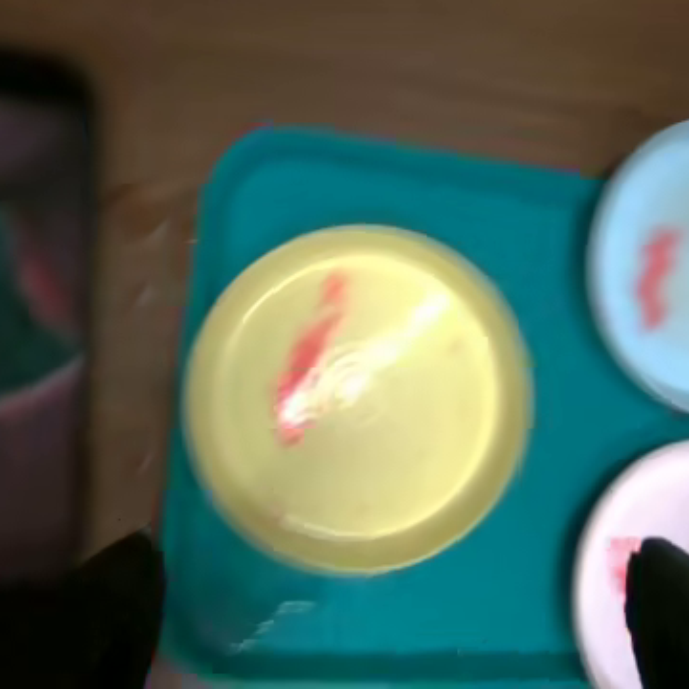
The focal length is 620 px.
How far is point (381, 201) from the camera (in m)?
0.371
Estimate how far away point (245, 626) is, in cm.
33.4
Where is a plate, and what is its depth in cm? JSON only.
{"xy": [360, 385], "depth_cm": 35.7}
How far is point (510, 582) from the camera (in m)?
0.370
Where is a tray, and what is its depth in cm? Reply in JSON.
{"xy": [458, 621], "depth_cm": 36.1}
